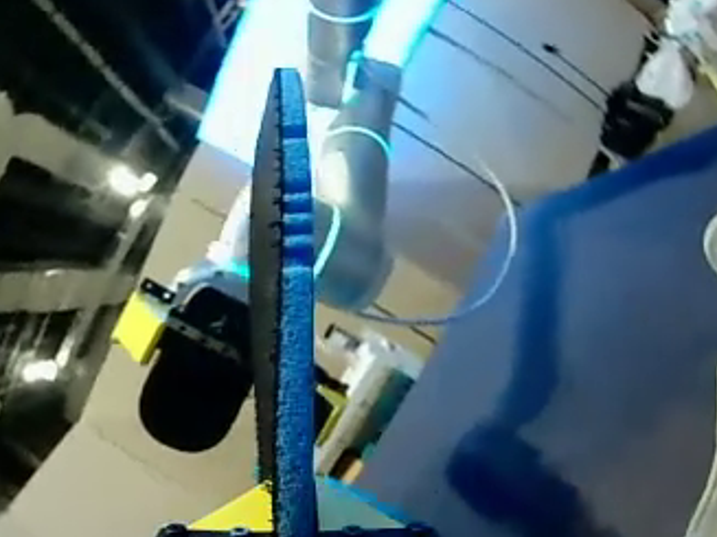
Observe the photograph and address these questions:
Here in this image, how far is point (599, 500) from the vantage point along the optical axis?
0.338 m

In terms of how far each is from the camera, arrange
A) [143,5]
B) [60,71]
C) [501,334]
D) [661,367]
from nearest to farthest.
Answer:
[661,367] < [501,334] < [60,71] < [143,5]

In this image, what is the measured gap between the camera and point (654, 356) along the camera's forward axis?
0.385m

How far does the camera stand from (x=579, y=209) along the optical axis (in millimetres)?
726

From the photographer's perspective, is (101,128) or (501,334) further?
(101,128)

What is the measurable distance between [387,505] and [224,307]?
0.610m

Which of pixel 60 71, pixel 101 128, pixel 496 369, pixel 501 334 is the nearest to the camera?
pixel 496 369

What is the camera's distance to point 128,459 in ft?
8.056

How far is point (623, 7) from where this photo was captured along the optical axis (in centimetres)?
218.5

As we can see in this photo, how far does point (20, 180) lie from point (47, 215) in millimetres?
649

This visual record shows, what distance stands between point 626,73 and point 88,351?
6.637m

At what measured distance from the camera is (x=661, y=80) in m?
1.778

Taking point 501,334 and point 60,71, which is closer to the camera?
point 501,334

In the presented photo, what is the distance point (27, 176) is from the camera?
12.027 ft

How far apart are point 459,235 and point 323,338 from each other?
2.727ft

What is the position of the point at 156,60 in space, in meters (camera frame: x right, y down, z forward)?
(-2.234, -2.453, 4.595)

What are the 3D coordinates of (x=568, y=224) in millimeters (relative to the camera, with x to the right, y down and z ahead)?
(362, -79, 737)

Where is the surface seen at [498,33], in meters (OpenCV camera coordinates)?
(0.782, -1.262, 2.197)

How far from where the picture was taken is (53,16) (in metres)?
2.981

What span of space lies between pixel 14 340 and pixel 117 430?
3178 mm

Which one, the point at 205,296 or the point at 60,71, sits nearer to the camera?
the point at 205,296

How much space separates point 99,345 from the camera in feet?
18.176

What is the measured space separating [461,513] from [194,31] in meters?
5.791
